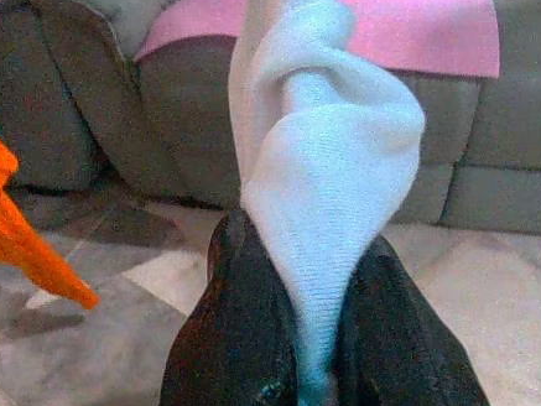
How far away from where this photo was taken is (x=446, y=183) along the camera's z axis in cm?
91.4

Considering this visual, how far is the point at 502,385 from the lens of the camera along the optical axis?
2.632 ft

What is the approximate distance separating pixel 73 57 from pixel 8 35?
5.04 inches

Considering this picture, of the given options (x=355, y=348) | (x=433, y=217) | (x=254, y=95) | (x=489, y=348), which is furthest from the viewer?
(x=433, y=217)

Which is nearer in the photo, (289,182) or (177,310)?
(289,182)

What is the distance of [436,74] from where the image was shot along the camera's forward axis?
0.759 meters

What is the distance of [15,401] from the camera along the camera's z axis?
2.748 ft

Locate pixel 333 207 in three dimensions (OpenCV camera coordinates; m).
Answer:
(0.009, 0.001, 0.071)

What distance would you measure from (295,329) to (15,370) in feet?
3.193

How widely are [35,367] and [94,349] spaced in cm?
10.7

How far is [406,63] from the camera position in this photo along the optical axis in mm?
762

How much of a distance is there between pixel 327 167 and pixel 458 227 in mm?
1000

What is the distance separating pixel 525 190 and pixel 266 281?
0.938m

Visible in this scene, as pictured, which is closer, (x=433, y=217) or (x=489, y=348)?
(x=489, y=348)

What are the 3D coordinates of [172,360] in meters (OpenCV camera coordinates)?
(-0.013, 0.021, 0.065)

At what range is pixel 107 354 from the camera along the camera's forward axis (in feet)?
2.912

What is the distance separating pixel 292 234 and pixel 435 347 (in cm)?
2.3

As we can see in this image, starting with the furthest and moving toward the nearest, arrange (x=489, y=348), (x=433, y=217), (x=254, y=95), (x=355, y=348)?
1. (x=433, y=217)
2. (x=489, y=348)
3. (x=254, y=95)
4. (x=355, y=348)

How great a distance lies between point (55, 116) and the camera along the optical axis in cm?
101.3

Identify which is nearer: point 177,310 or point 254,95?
point 254,95

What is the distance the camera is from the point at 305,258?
0.068m

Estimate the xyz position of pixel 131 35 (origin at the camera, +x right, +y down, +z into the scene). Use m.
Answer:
(-0.236, -0.285, 0.850)

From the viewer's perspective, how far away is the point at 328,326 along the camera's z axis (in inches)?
2.63
